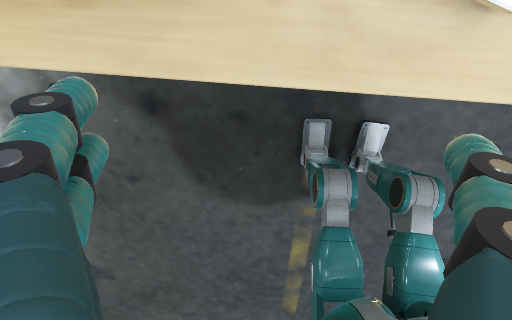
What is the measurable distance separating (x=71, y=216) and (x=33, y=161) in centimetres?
1.6

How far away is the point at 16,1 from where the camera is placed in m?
0.253

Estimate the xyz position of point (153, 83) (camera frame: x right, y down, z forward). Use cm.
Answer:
(-35.8, -26.7, 114.5)

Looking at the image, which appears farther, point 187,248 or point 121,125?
point 187,248

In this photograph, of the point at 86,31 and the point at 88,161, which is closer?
the point at 88,161

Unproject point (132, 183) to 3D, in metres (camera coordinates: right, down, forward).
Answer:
(-0.523, 0.100, 1.390)

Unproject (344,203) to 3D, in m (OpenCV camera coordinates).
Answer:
(0.212, 0.104, 0.784)

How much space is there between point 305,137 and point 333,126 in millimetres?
109

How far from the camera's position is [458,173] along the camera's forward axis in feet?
0.367

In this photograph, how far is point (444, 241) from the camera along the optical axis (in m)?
1.466

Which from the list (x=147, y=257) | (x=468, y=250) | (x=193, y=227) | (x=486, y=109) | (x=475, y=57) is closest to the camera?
(x=468, y=250)

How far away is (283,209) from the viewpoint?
141.9 cm

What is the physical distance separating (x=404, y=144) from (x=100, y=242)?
143.8 cm

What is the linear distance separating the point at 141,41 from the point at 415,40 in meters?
0.215

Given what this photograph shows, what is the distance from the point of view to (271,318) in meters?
1.855

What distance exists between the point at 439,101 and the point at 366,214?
1.778 feet

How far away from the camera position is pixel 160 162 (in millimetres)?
1324

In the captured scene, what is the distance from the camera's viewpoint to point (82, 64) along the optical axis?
27.7 cm

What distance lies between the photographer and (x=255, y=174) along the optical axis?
4.359 feet

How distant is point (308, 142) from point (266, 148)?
164 millimetres

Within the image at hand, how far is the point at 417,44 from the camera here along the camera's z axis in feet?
0.830

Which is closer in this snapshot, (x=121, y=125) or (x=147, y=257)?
(x=121, y=125)

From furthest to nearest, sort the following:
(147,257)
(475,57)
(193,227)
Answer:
(147,257), (193,227), (475,57)
